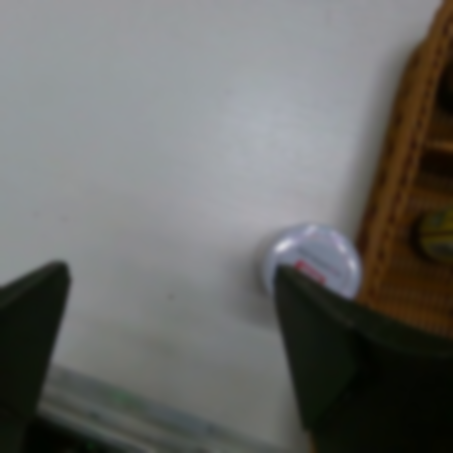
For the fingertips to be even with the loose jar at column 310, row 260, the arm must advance 2.1 in.
